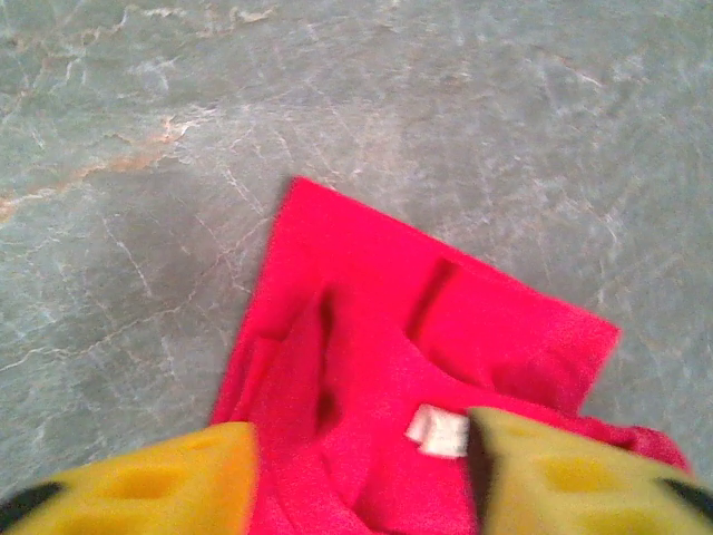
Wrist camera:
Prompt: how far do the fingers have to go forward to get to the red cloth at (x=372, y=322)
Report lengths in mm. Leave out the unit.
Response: 81

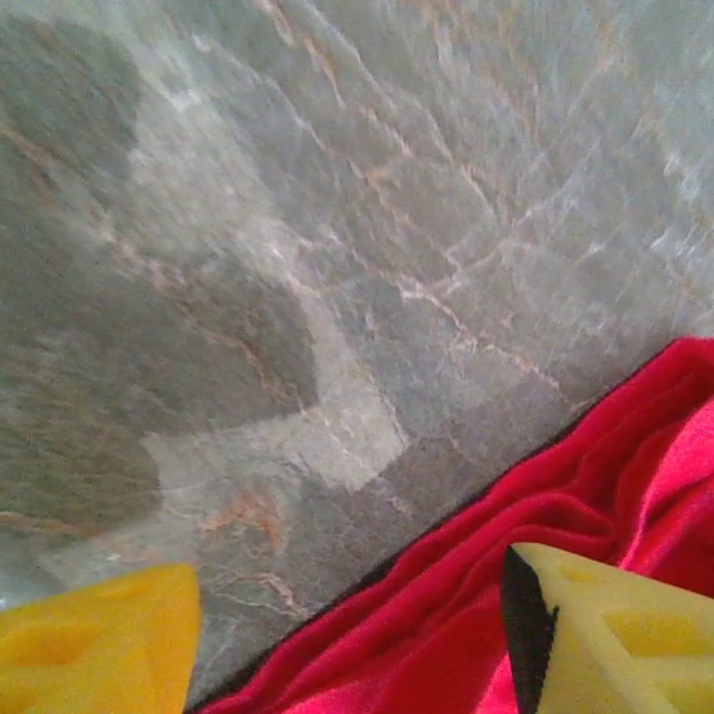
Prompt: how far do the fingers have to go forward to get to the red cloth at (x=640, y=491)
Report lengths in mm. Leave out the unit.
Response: 41

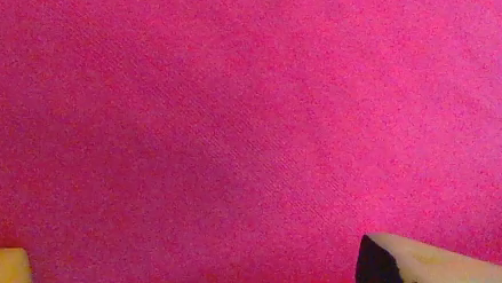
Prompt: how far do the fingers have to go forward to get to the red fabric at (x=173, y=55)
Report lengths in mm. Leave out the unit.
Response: 27

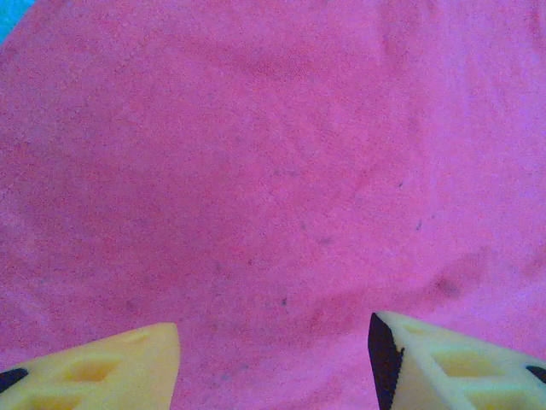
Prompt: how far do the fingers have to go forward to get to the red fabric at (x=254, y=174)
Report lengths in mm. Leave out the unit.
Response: 57

